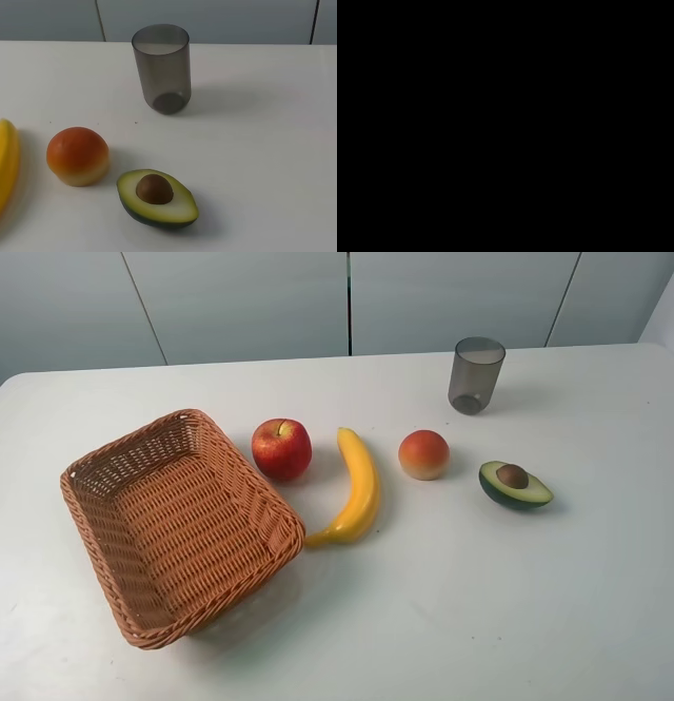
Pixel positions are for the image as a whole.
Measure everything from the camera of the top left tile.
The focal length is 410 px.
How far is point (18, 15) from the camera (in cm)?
85.7
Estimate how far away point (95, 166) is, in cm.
45.9
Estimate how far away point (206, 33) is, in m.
0.827
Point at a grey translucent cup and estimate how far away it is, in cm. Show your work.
Location: (161, 68)
Endpoints: (160, 24), (163, 114)
Apparent size = sqrt((163 - 160)**2 + (114 - 24)**2) = 90 px
Actual size ~ 11.5 cm
Distance = focal length * actual size / apparent size = 410 * 11.5 / 90 = 52.4 cm
